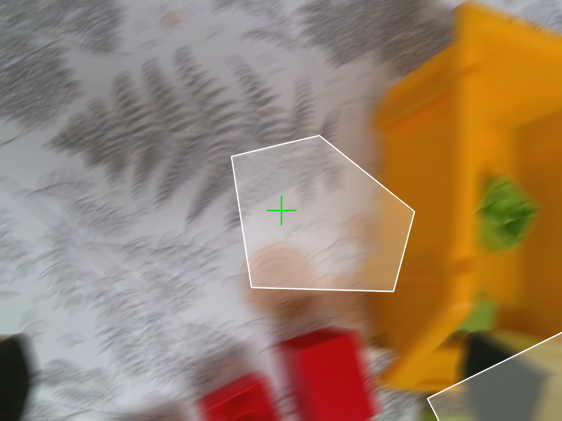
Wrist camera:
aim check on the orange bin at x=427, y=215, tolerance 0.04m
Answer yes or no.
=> No
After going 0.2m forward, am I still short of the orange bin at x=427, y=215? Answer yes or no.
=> No
